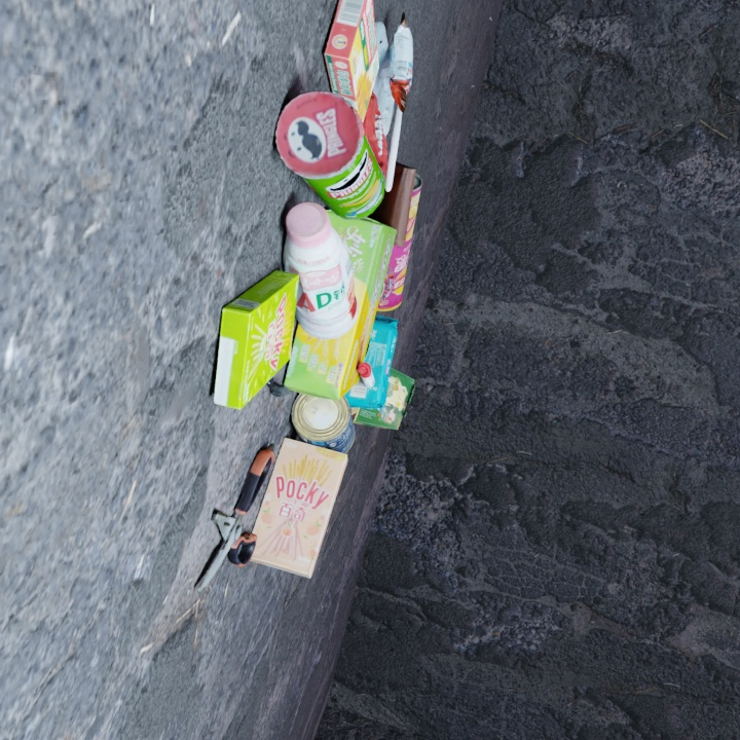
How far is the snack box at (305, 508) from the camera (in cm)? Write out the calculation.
Opposite edges: (316, 446), (277, 569)
Real size across the view ~ 15.8 cm
Size in pixels = sqrt((316 - 277)**2 + (569 - 446)**2) = 129 px
Focal length ~ 940 px
Distance from the camera = focal length * real size / size in pixels = 940 * 15.8 / 129 = 115.1 cm
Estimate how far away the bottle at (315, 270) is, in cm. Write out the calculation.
Opposite edges: (304, 202), (333, 338)
Real size across the view ~ 13.9 cm
Size in pixels = sqrt((333 - 304)**2 + (338 - 202)**2) = 139 px
Distance from the camera = focal length * real size / size in pixels = 940 * 13.9 / 139 = 94.0 cm
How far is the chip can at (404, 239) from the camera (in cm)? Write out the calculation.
Opposite edges: (404, 165), (379, 311)
Real size across the view ~ 21.8 cm
Size in pixels = sqrt((404 - 379)**2 + (311 - 165)**2) = 148 px
Distance from the camera = focal length * real size / size in pixels = 940 * 21.8 / 148 = 138.5 cm
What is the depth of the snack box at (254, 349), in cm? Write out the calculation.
Opposite edges: (262, 278), (248, 402)
Real size across the view ~ 11.0 cm
Size in pixels = sqrt((262 - 248)**2 + (402 - 278)**2) = 125 px
Distance from the camera = focal length * real size / size in pixels = 940 * 11.0 / 125 = 82.7 cm
